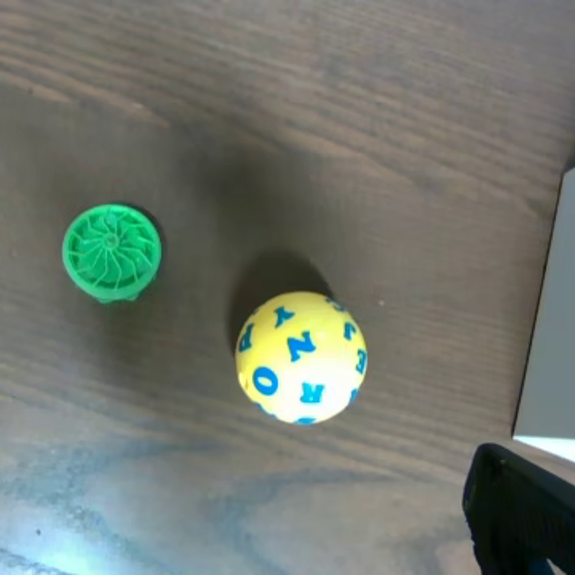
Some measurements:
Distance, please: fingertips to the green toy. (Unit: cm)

Around 19.7 centimetres.

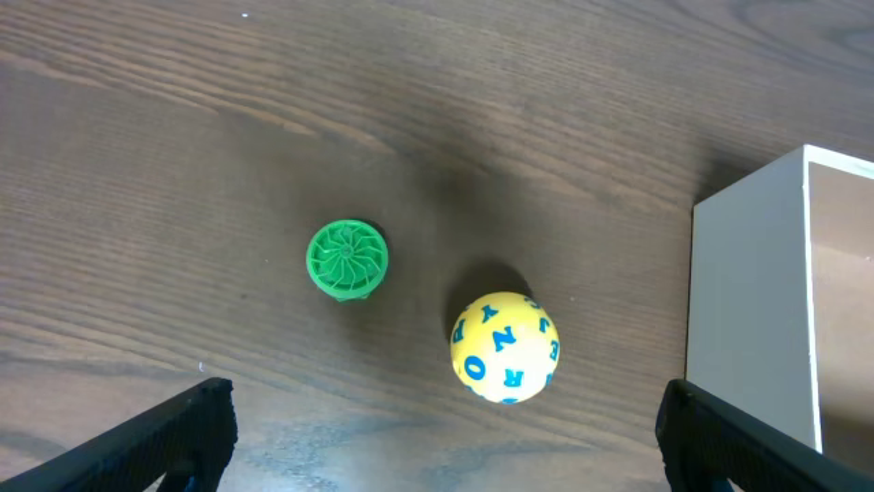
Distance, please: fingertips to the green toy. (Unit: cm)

Around 20.1 centimetres.

